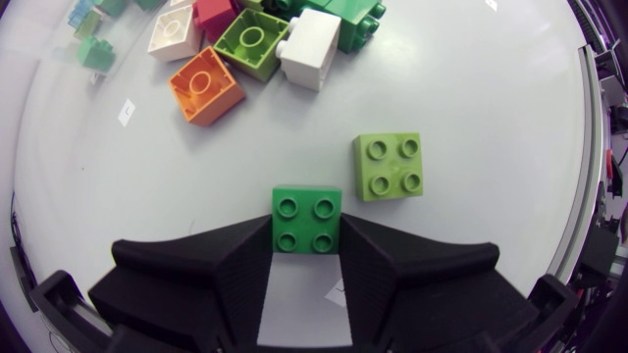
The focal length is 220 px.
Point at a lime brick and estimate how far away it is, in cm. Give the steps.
Location: (389, 166)
Edges: (386, 133), (390, 199)
Span in the image = sqrt((390 - 386)**2 + (199 - 133)**2) = 66 px
Real span ~ 3.1 cm
Depth = focal length * real span / span in the image = 220 * 3.1 / 66 = 10.3 cm
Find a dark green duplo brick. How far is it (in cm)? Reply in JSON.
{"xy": [306, 218], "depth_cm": 10.2}
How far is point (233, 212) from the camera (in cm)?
12.1
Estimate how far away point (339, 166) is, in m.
0.119
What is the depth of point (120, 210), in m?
0.126
